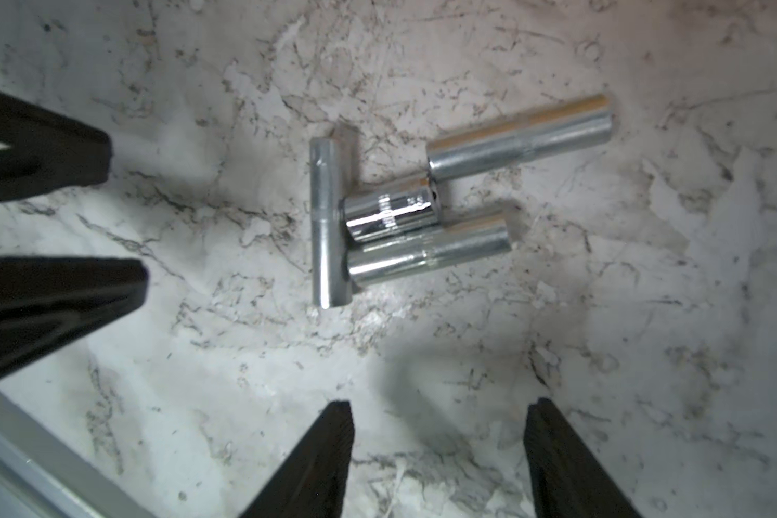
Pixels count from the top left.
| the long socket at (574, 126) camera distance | 4in |
